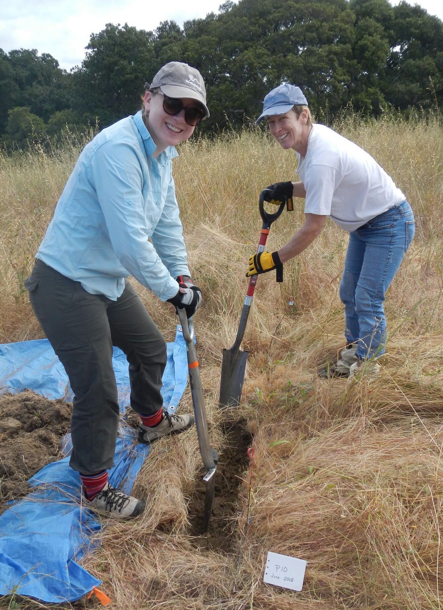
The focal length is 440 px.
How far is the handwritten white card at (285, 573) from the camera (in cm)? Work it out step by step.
Edge pixels: (265, 566), (304, 575)
Physical size ~ 16.2 cm
Apparent size = sqrt((304 - 265)**2 + (575 - 566)**2) = 40 px
Depth = focal length * physical size / apparent size = 440 * 16.2 / 40 = 178.2 cm
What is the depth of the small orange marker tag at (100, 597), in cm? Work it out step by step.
Edge pixels: (91, 589), (109, 603)
Physical size ~ 8.8 cm
Apparent size = sqrt((109 - 91)**2 + (603 - 589)**2) = 23 px
Depth = focal length * physical size / apparent size = 440 * 8.8 / 23 = 168.3 cm
